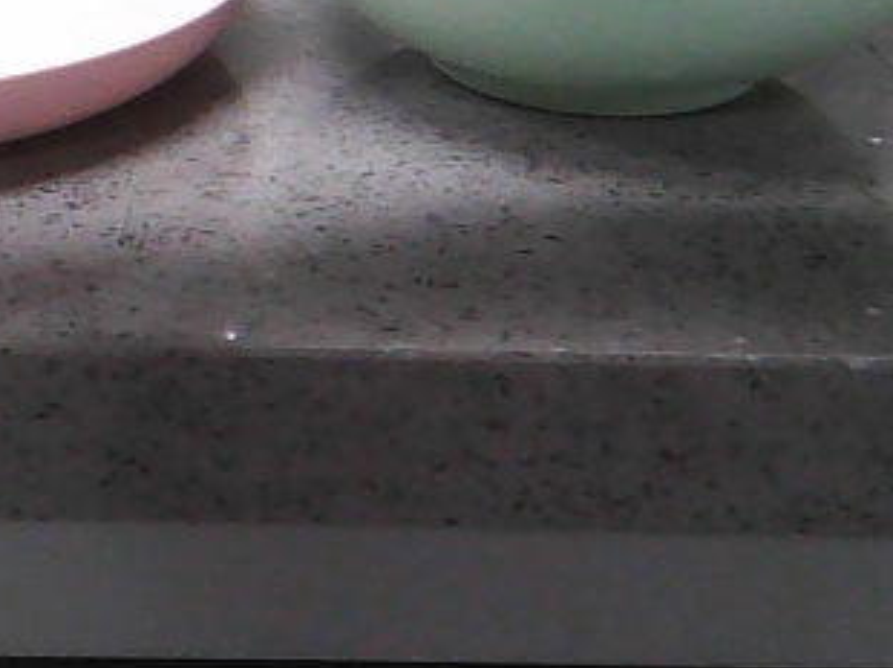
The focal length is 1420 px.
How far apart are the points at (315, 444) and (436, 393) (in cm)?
2.4
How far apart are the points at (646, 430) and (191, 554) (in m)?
0.098
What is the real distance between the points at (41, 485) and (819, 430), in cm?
14.1
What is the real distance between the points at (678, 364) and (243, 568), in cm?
10.1
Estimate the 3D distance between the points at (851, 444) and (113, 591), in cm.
14.8
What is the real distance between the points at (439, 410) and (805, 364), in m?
0.065
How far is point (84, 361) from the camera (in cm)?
25.3
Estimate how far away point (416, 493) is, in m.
0.261
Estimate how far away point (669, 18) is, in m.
0.284
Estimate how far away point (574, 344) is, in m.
0.251
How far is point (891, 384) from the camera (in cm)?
24.9
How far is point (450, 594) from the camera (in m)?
0.295
